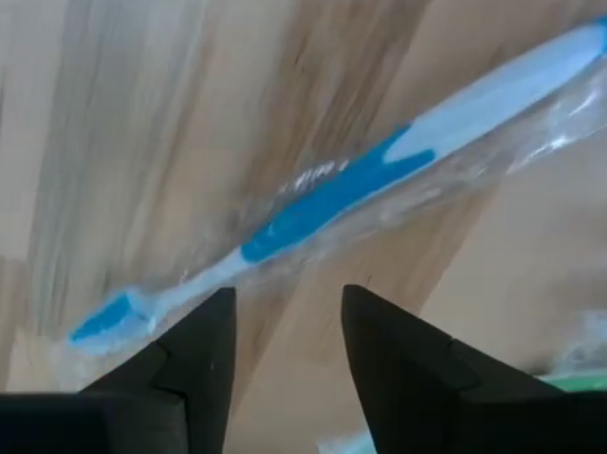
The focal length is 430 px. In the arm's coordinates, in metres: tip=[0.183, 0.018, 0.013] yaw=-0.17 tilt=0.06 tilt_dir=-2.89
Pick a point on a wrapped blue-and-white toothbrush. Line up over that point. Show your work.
Wrapped blue-and-white toothbrush: at (359, 190)
Spot straight below the gripper: (292, 252)
Error right in the picture ≈ 0.017 m
Error up in the picture ≈ 0.022 m
Picture right, in the arm's axes = (cos(yaw), sin(yaw)) = (cos(-0.17), sin(-0.17)) = (0.986, -0.169)
Picture up, in the arm's axes = (-sin(yaw), cos(yaw)) = (0.169, 0.986)
Move = error right × picture right + error up × picture up = 0.017 × (0.986, -0.169) + 0.022 × (0.169, 0.986) = (0.020, 0.019) m
Target = tip + move = (0.183, 0.018) + (0.020, 0.019) = (0.203, 0.037) m
Length of the move = √(0.020² + 0.019²) = 0.028 m
Already lined up (within 0.02 m)? 0.028 ≥ 0.02, so no
